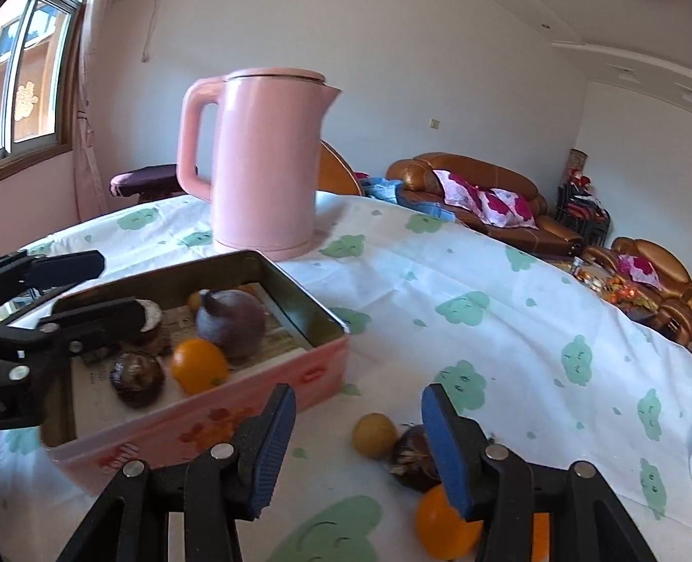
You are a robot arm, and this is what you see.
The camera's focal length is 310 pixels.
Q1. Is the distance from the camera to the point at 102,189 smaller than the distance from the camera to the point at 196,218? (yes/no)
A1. No

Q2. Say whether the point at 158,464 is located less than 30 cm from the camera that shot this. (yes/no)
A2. Yes

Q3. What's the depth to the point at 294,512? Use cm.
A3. Maybe 13 cm.

